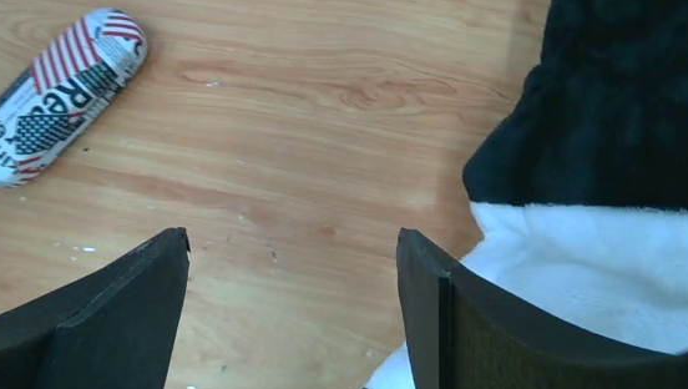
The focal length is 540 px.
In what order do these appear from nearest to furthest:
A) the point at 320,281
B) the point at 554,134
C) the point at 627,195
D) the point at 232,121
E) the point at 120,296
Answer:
the point at 120,296, the point at 627,195, the point at 554,134, the point at 320,281, the point at 232,121

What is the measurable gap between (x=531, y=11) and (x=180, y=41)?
26.6 centimetres

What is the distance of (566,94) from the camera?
0.876 feet

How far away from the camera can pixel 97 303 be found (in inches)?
3.57

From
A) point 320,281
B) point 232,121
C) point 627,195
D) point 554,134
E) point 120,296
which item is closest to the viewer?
point 120,296

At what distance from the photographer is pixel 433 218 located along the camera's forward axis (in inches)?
14.54

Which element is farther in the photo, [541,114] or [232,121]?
[232,121]

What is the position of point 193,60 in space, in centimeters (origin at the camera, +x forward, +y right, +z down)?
(40.5, -11.7, -10.4)

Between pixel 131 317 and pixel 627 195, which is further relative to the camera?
pixel 627 195

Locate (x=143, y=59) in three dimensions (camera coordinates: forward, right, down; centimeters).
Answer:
(39.6, -15.3, -10.3)

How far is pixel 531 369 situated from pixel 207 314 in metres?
0.331

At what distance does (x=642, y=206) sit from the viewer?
21.7cm

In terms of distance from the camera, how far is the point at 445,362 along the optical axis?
0.101 metres

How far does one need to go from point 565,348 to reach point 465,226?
0.973ft

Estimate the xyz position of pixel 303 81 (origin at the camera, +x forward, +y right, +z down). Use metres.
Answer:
(0.396, -0.031, -0.084)

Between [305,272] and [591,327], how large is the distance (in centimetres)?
19.4

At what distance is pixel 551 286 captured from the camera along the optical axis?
239 millimetres

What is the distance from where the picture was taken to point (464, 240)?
14.37 inches

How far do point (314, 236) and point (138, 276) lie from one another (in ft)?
0.874

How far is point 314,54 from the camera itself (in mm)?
399

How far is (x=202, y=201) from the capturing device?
1.257 ft

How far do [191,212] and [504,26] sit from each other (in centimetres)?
26.4
